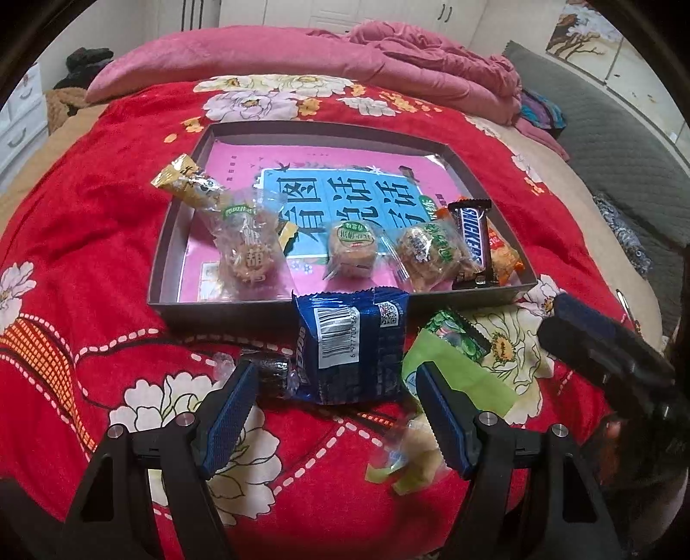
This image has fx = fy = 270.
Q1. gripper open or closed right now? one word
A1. Open

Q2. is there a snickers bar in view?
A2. Yes, there's a Snickers bar in view.

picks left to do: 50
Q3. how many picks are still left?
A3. There are 50 picks left.

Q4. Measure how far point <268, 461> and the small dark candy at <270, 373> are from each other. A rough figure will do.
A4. 5 centimetres

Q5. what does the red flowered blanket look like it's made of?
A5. It looks like a soft fabric.

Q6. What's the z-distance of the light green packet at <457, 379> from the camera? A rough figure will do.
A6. 14 centimetres

